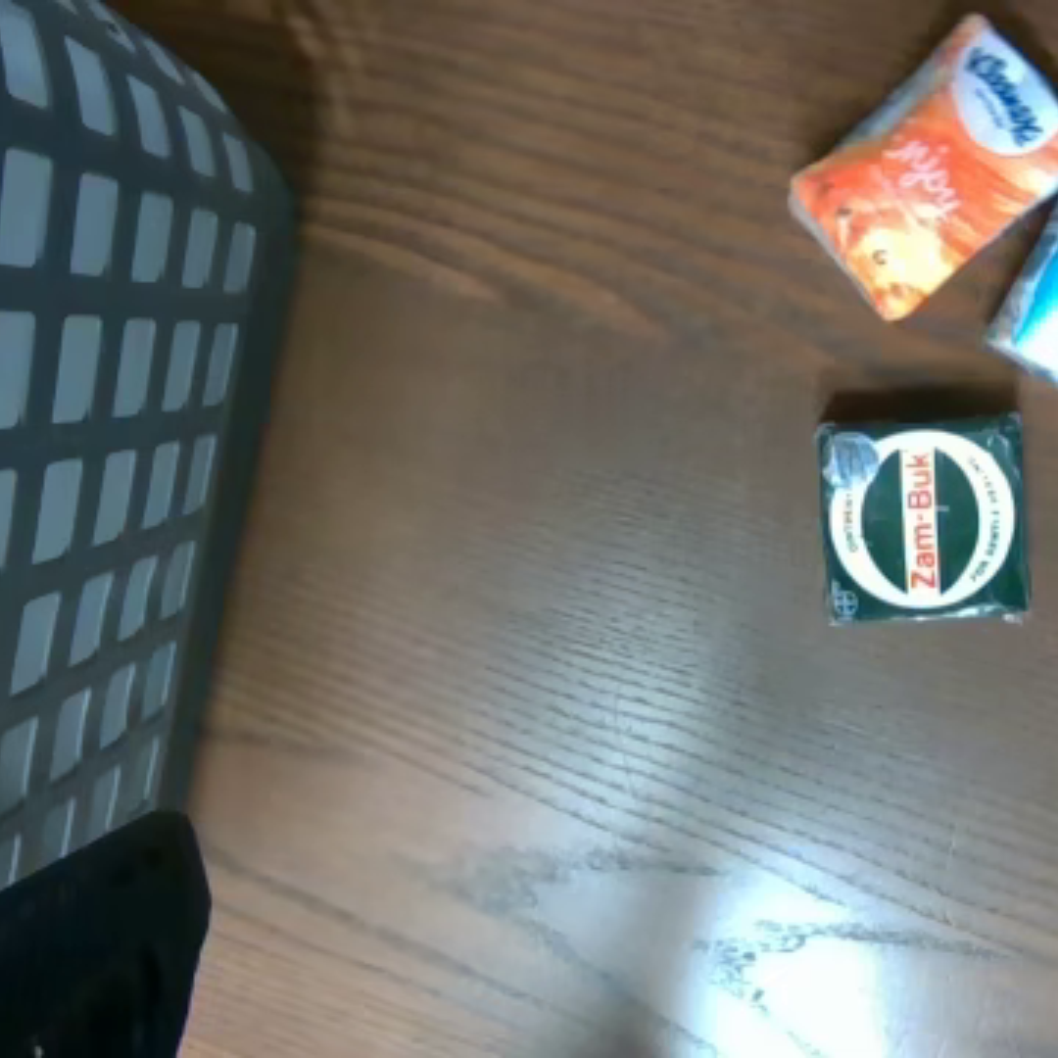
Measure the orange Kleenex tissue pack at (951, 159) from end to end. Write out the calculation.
True span ~ 7.5 cm
Edges: (841, 263), (1041, 77)
Span in the image = sqrt((1041 - 841)**2 + (263 - 77)**2) = 273 px
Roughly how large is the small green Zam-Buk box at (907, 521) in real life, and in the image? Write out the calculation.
True span ~ 5.9 cm
Edges: (824, 525), (1021, 516)
Span in the image = sqrt((1021 - 824)**2 + (525 - 516)**2) = 197 px
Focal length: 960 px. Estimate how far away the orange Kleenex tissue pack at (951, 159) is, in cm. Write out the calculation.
Distance = focal length * true span / span in the image = 960 * 7.5 / 273 = 26.4 cm
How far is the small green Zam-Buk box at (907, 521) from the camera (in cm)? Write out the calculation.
Distance = focal length * true span / span in the image = 960 * 5.9 / 197 = 28.8 cm
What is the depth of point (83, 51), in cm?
21.7
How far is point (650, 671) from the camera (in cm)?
34.3
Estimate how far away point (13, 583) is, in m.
0.23
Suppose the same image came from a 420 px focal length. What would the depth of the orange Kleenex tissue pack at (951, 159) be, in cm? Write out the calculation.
Distance = focal length * true span / span in the image = 420 * 7.5 / 273 = 11.5 cm
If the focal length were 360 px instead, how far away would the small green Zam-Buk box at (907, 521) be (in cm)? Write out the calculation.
Distance = focal length * true span / span in the image = 360 * 5.9 / 197 = 10.8 cm
